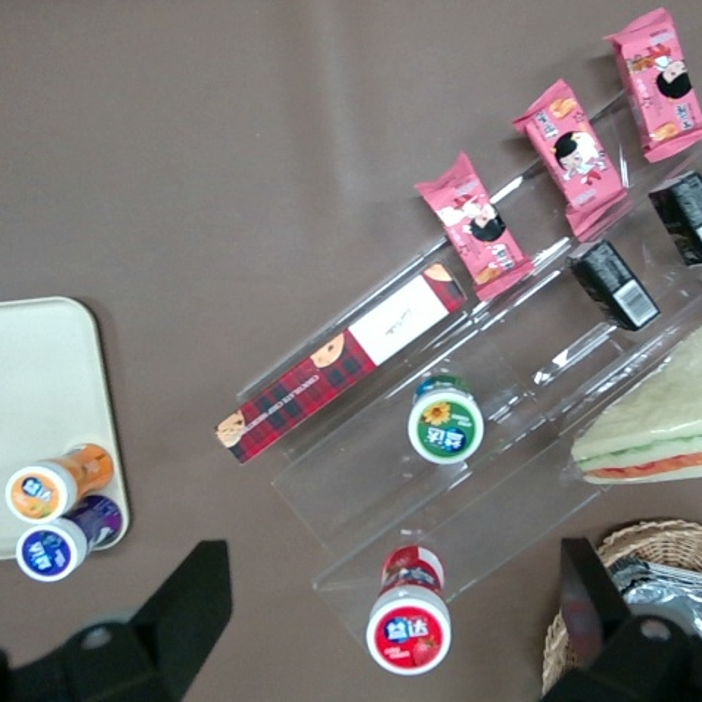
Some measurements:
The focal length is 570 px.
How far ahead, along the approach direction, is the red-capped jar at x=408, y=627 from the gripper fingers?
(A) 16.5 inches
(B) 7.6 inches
B
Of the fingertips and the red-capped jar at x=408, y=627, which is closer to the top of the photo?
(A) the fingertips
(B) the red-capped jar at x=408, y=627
A
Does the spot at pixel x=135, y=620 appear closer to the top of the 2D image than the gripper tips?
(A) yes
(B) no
B
